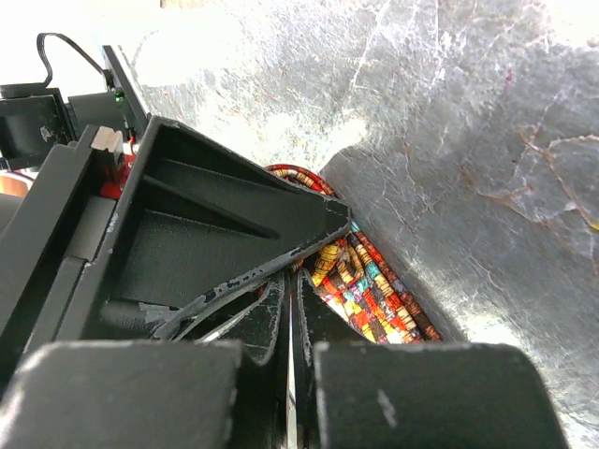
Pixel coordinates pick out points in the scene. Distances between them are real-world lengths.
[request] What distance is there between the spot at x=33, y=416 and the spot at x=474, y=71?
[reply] 10.7 centimeters
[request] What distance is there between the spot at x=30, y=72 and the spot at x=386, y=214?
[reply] 77.3 centimeters
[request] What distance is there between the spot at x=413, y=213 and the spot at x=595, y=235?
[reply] 5.1 centimeters
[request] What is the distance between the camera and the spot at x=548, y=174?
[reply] 8.5 centimeters
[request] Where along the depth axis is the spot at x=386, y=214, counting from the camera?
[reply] 13.5 centimeters
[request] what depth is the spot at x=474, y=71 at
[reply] 9.2 centimeters
